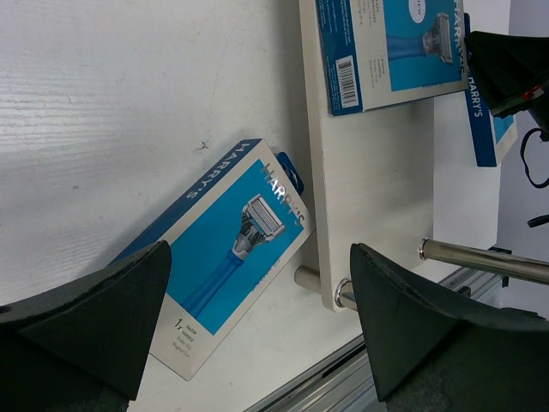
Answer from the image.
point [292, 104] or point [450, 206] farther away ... Point [450, 206].
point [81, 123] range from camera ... 23.9cm.
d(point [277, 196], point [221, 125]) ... 8.2cm.
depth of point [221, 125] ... 30.7cm.
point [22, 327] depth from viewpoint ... 6.1cm.
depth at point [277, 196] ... 31.1cm.
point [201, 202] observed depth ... 26.7cm.
